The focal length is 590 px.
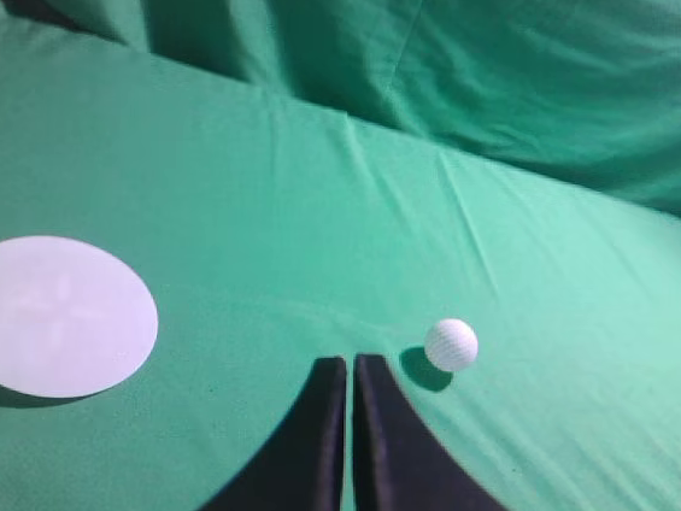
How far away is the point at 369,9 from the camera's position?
0.68 m

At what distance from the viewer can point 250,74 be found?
0.71 m

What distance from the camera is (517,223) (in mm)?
693

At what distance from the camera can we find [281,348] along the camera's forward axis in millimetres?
415

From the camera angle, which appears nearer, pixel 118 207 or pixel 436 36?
pixel 118 207

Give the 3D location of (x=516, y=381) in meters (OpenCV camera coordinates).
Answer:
(0.143, 0.102, 0.485)

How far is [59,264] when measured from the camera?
1.257 ft

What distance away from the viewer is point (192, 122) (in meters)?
0.59

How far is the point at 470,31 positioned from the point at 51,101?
472 mm

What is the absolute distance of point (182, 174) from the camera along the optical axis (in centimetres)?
51.8

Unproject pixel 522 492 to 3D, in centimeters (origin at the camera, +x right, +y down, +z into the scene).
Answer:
(12.2, 15.9, 40.3)

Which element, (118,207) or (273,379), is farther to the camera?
(118,207)

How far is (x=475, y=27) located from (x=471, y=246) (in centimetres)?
28.3

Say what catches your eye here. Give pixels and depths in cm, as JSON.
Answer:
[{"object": "round white plate", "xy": [54, 316], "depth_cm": 35.7}, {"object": "table", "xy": [259, 216], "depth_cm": 51.6}, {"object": "ball", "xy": [452, 342], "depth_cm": 43.6}]

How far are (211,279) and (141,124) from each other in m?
0.20

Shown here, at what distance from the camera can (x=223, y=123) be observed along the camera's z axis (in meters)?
0.61

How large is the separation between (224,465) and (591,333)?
1.292ft

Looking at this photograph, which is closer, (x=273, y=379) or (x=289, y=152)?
(x=273, y=379)
